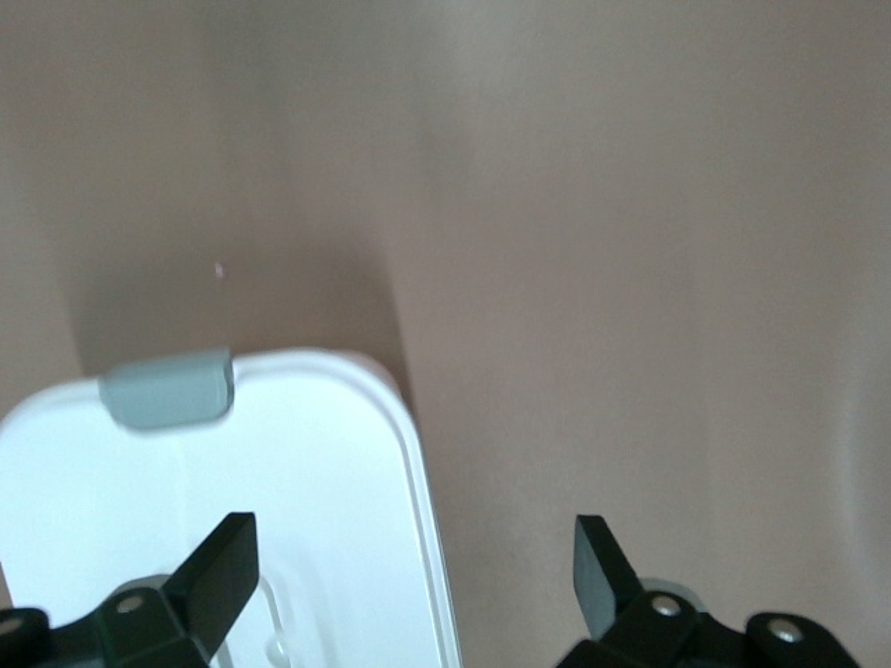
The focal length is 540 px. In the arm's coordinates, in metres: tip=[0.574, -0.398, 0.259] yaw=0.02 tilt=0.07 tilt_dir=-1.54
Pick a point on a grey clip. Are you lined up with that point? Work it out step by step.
Grey clip: pixel (167, 387)
Spot straight below the gripper: (436, 366)
Offset right in the picture ≈ -0.129 m
Offset up in the picture ≈ 0.026 m (measured in the arm's xy plane; from this camera angle, the point appears below the landing spot)
Picture right, in the arm's axes = (cos(yaw), sin(yaw)) = (cos(0.02), sin(0.02)) = (1.000, 0.020)
Picture up, in the arm's axes = (-sin(yaw), cos(yaw)) = (-0.020, 1.000)
Move = offset right × picture right + offset up × picture up = -0.129 × (1.000, 0.020) + 0.026 × (-0.020, 1.000) = (-0.130, 0.023) m
Goal = tip + move = (0.574, -0.398) + (-0.130, 0.023) = (0.444, -0.375) m
Distance to move = √((-0.130)² + 0.023²) = 0.132 m
Lined up (within 0.02 m)? 0.132 ≥ 0.02, so no
